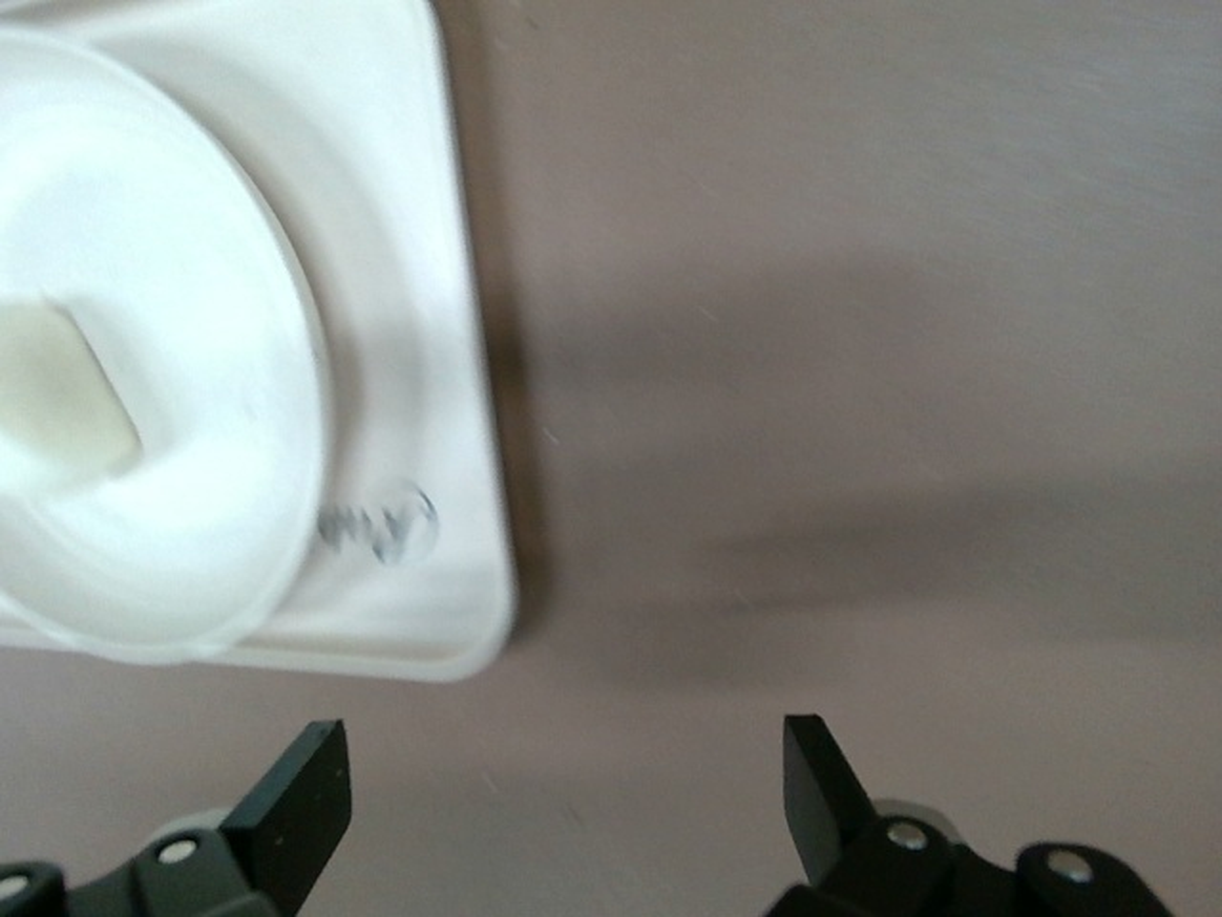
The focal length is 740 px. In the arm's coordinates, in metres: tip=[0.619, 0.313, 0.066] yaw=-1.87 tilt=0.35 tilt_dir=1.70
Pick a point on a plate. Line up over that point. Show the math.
Plate: at (138, 228)
Going straight down, the gripper lands at: (650, 599)
Offset right in the picture ≈ -0.173 m
Offset up in the picture ≈ 0.113 m
Picture right, in the arm's axes = (cos(yaw), sin(yaw)) = (cos(-1.87), sin(-1.87)) = (-0.295, -0.956)
Picture up, in the arm's axes = (-sin(yaw), cos(yaw)) = (0.956, -0.295)
Move = offset right * picture right + offset up * picture up = -0.173 * (-0.295, -0.956) + 0.113 * (0.956, -0.295) = (0.159, 0.132) m
New position = tip + move = (0.619, 0.313) + (0.159, 0.132) = (0.778, 0.445) m
Length of the move = sqrt(0.159^2 + 0.132^2) = 0.207 m
Lined up before the move (within 0.02 m)? 0.207 >= 0.02, so no
